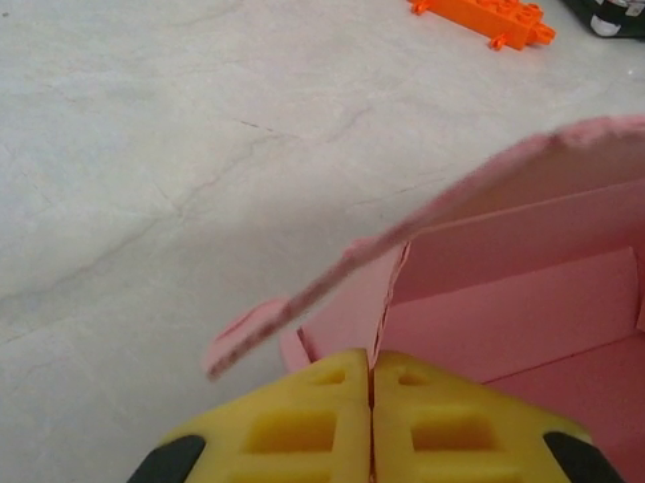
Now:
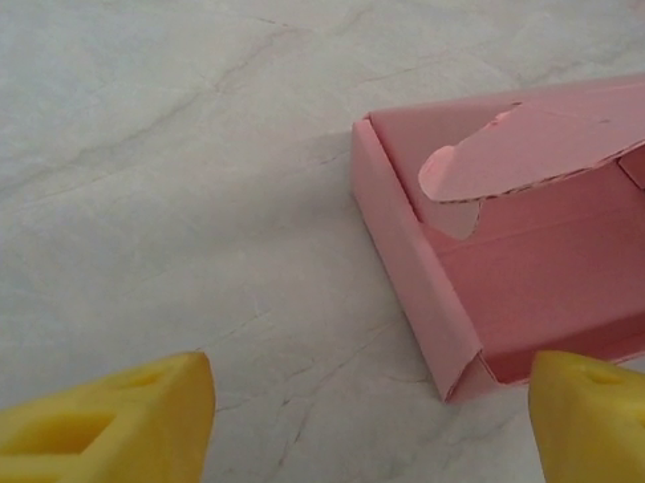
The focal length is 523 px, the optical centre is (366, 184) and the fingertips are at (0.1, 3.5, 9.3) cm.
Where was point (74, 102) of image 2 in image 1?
[9, 229]
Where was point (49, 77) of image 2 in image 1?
out of view
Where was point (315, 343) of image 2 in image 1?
out of view
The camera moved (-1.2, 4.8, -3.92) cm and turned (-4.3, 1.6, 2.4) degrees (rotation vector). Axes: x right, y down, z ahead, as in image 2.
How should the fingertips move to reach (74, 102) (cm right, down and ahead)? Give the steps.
In image 1: (9, 229)
Lens distortion: small
With the camera's turn undone = (9, 229) rotated by (4.3, -1.6, -2.4) degrees = (-10, 206)
Disparity in y = 206 - 102 = 104 px
Pixels from centre = 206 - 184 = 22 px
Depth = (focal length * move down - pixels from centre * move ahead) / disparity = (523 * 4.8 - 22 * (-3.92)) / 104 = (2510.4 - (-86.24)) / 104 = 2596.64 / 104 = 25.0 cm
Right of the camera ~ -14.1 cm
Down from the camera ~ -4.0 cm
Offset = (right, down, depth) - fingertips = (-14.1, -4.0, 25.0) - (0.1, 3.5, 9.3) = (-14.2, -7.5, 15.7) cm
Between the fingers? no
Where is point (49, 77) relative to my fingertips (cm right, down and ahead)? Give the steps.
In image 1: out of view, so can't triangulate
Estimated depth ~ 25.5 cm
Right of the camera ~ -15.6 cm
Down from the camera ~ -5.3 cm
Offset = (right, down, depth) - fingertips = (-15.6, -5.3, 25.5) - (0.1, 3.5, 9.3) = (-15.7, -8.8, 16.2) cm
Between the fingers? no
